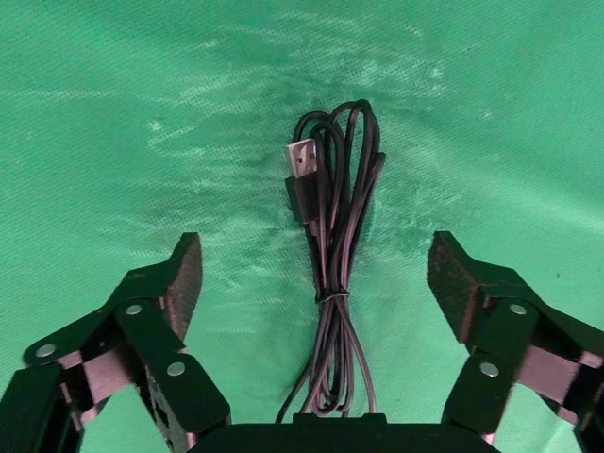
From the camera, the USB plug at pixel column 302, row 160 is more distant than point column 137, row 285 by five centimetres.
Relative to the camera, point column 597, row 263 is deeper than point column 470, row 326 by eight centimetres.
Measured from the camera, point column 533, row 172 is nineteen centimetres away.
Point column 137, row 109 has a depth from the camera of fifteen centimetres.
